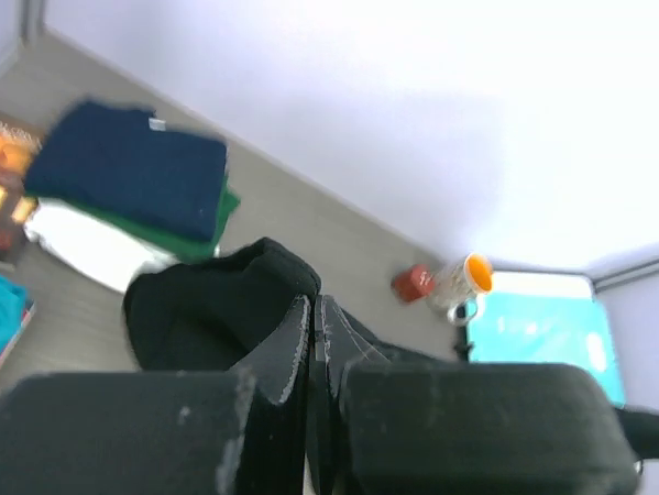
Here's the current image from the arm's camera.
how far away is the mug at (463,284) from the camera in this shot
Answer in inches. 34.0
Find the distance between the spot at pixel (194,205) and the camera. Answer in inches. 23.6
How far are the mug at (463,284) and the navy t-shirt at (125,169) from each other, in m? 0.639
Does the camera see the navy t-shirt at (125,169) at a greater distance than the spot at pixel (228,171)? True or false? False.
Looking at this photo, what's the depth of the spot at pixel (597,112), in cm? 65.0
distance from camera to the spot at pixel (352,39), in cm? 61.3
